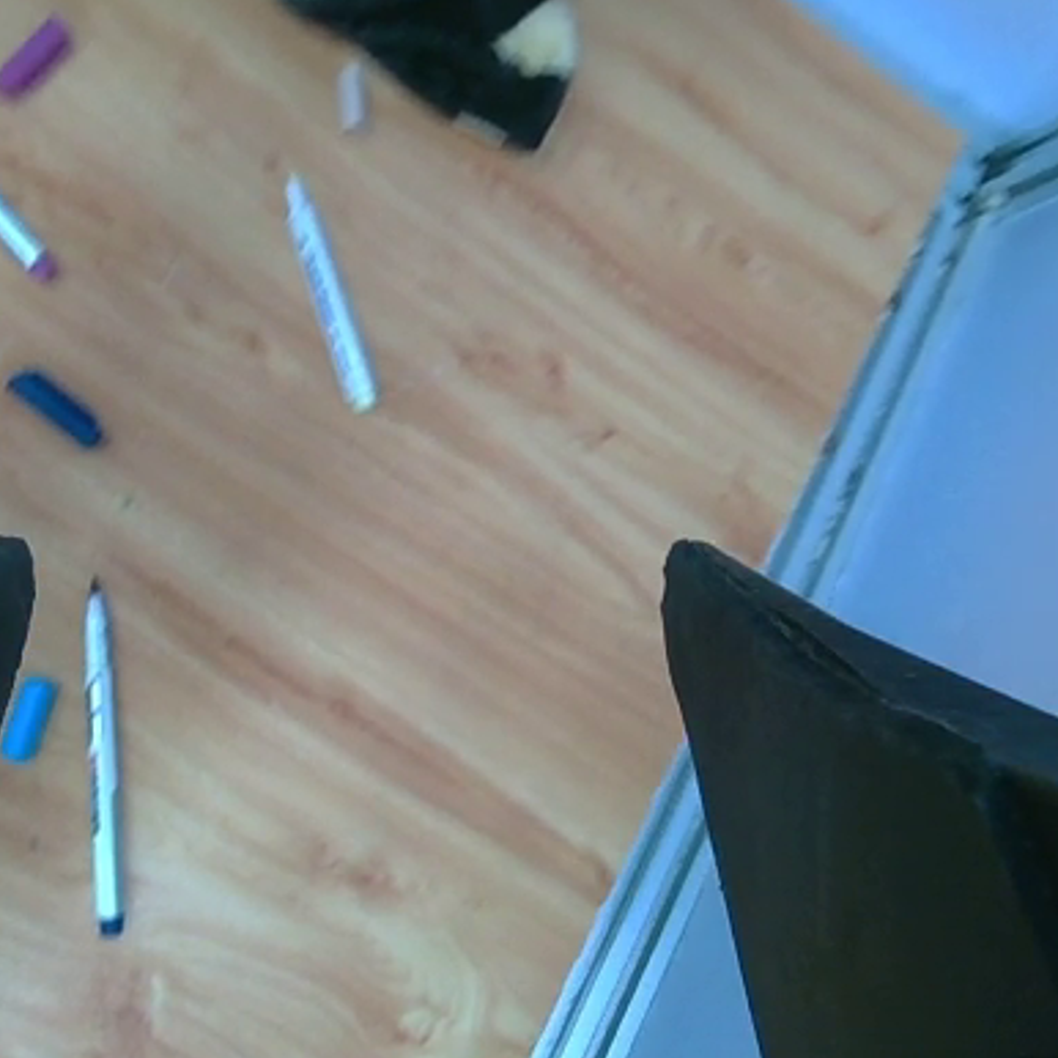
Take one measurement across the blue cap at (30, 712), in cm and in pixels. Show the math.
Physical span ~ 3.2 cm
Edge pixels: (14, 761), (42, 678)
Apparent span = sqrt((42 - 14)**2 + (761 - 678)**2) = 88 px
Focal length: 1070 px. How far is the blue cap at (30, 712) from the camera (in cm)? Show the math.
Depth = focal length * physical span / apparent span = 1070 * 3.2 / 88 = 38.9 cm
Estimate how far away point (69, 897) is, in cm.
40.9
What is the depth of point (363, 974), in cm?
43.4
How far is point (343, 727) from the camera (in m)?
0.449
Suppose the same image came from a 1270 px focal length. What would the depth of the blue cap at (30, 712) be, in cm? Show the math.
Depth = focal length * physical span / apparent span = 1270 * 3.2 / 88 = 46.2 cm
